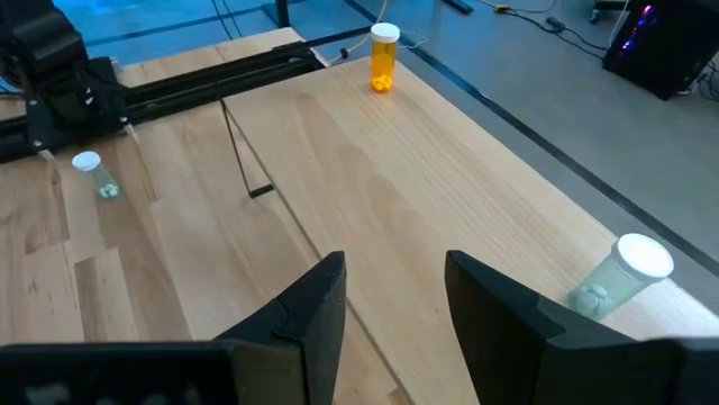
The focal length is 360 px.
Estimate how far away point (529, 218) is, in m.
0.272
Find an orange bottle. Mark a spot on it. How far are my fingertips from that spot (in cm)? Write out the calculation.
Where the fingertips would meet: at (402, 266), depth ≈ 10.9 cm
Orange bottle: at (384, 56), depth ≈ 34.8 cm
Forward = object depth - fingertip depth = 34.8 - 10.9 = 23.9 cm
Right of the fingertips ≈ 0.6 cm
Down from the fingertips ≈ -16.0 cm
Distance = √(forward² + right² + down²) = √(23.9² + 0.6² + (-16.0)²) = 28.8 cm
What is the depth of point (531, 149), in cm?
181.7
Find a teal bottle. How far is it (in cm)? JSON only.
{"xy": [624, 276], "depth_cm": 19.0}
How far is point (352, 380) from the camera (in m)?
0.333
